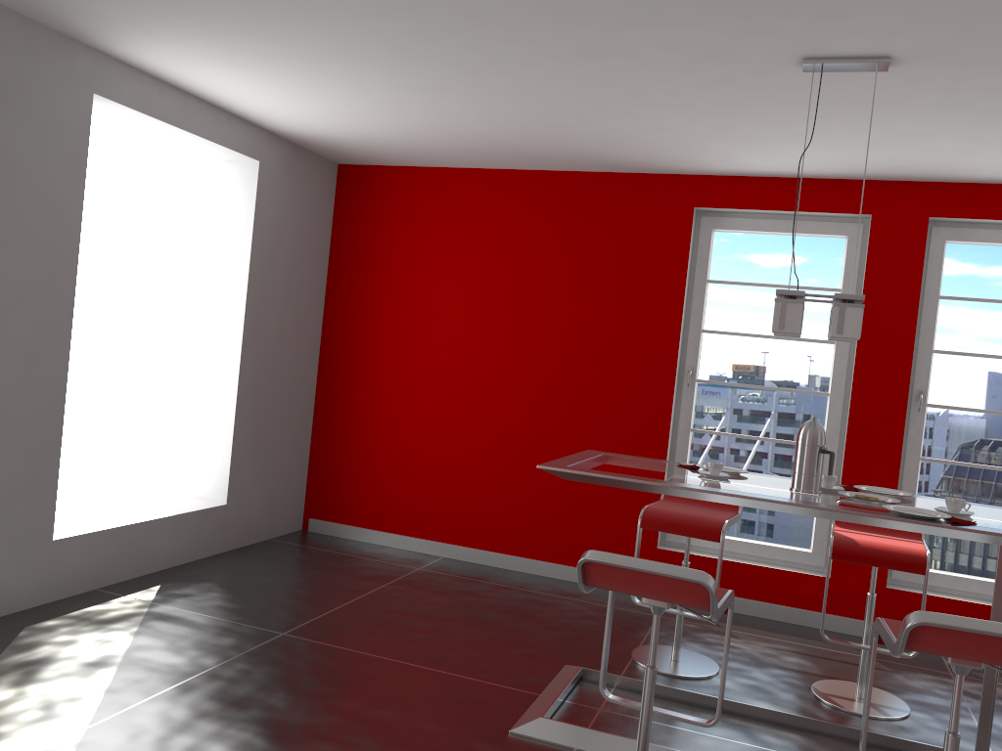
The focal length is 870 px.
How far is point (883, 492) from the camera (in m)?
3.389
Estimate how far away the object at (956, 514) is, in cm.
301.6
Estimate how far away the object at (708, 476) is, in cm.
339.3
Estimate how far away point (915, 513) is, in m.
2.879
